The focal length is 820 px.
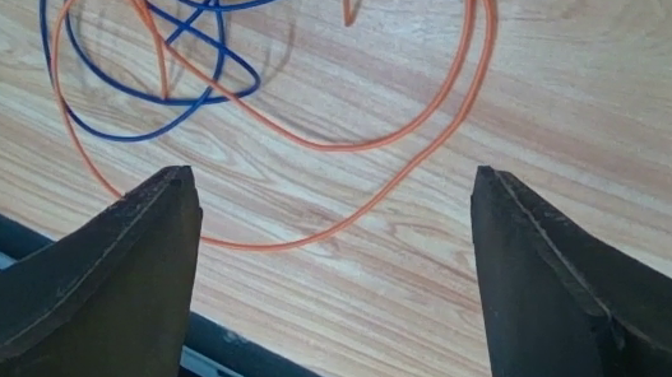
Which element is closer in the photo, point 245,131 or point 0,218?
point 245,131

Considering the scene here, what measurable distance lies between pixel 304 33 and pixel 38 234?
16.7cm

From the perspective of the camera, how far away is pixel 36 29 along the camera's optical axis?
1.007ft

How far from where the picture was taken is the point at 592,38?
0.736 feet

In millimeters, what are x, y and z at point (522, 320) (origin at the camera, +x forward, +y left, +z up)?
(109, -24, -17)

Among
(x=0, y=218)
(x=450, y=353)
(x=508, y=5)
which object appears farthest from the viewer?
(x=0, y=218)

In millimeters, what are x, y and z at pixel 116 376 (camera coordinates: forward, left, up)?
(99, 26, -22)

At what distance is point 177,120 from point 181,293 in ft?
0.53

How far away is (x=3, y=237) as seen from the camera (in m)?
0.37

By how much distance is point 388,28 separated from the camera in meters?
0.25

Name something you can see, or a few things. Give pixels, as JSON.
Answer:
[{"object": "orange cable", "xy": [494, 24]}]

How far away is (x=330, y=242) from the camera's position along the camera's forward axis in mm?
292

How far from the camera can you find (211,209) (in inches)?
12.13

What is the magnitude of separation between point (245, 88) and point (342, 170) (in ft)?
0.14

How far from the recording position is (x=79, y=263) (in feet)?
0.32

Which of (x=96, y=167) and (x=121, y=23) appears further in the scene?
(x=96, y=167)

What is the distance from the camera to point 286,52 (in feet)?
0.87

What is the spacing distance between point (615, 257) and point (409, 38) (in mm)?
157
